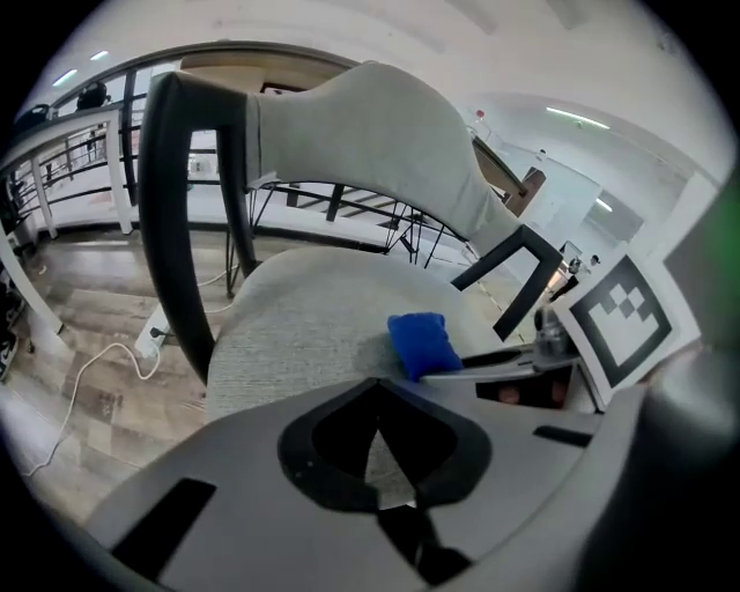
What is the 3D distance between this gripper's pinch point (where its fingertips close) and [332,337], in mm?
77

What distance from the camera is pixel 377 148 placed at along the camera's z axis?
0.274 metres

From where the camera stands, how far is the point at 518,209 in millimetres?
1350

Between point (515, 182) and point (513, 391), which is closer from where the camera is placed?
point (513, 391)

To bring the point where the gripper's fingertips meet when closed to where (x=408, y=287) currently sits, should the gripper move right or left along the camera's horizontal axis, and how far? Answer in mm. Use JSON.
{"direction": "right", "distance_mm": 53}

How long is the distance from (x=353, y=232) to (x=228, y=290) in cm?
80.0

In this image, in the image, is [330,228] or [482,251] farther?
[330,228]

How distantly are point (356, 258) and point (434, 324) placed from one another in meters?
0.189

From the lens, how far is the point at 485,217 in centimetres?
32.5

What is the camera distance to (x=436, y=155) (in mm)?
299

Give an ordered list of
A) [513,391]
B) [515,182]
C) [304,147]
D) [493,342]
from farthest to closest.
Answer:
[515,182], [493,342], [304,147], [513,391]

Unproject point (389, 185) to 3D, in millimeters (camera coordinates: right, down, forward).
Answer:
(35, -235, 335)

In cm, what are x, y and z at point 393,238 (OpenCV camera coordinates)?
(14.1, -38.5, 113.3)

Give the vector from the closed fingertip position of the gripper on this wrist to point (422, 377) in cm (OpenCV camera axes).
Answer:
(3.6, 1.8, 3.3)

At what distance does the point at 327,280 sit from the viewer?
0.753ft

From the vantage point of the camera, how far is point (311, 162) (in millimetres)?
230

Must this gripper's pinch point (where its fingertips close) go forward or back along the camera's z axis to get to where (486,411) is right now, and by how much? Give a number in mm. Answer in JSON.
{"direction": "back", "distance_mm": 52}

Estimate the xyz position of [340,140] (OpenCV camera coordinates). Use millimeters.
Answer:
(-54, -262, 234)

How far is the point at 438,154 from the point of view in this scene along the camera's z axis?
297 mm

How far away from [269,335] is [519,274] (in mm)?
3998

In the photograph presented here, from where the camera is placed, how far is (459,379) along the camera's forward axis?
0.369 ft

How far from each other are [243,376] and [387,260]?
0.296 meters

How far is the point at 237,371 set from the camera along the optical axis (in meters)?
0.112

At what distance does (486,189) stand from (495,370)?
15.15 inches

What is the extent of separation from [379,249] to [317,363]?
1121 millimetres

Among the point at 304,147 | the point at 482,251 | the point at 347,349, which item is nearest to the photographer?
the point at 347,349

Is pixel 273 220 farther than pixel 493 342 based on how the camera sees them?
Yes
